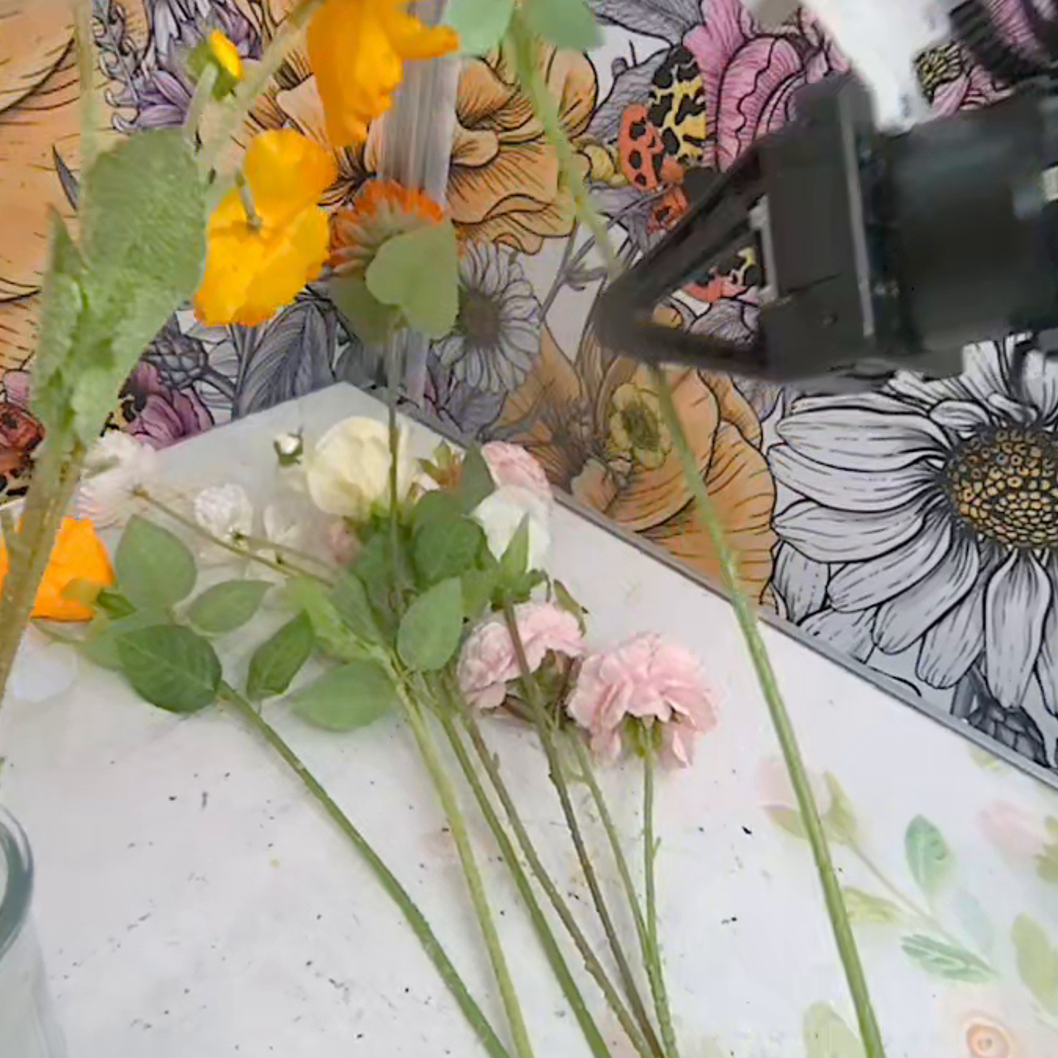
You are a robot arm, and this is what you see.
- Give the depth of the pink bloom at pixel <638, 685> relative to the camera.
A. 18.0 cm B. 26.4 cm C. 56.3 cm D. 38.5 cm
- C
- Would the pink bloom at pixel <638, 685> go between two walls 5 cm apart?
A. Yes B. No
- B
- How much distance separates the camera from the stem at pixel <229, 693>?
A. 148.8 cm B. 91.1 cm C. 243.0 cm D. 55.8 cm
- D
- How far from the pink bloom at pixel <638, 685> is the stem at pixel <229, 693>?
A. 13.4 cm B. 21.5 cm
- B
